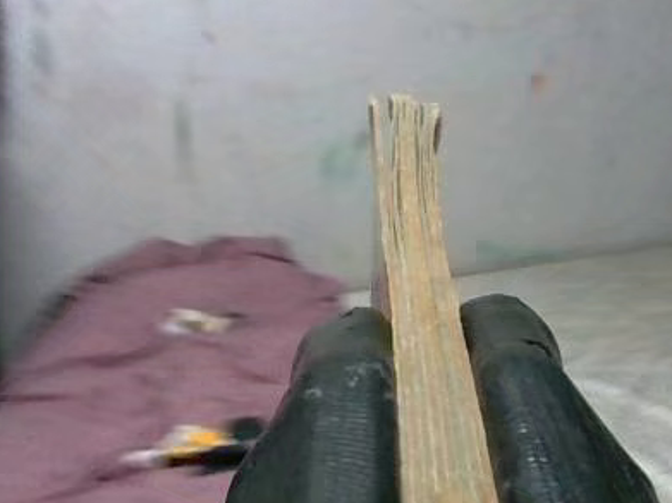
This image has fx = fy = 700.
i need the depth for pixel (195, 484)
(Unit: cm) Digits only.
54.7
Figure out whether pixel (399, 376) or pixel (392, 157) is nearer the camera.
pixel (399, 376)
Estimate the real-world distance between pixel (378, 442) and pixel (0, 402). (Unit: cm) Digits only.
86.9
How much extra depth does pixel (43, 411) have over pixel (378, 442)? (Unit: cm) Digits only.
72.0
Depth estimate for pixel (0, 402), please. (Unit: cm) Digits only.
82.3
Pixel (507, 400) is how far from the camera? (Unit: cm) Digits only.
6.7
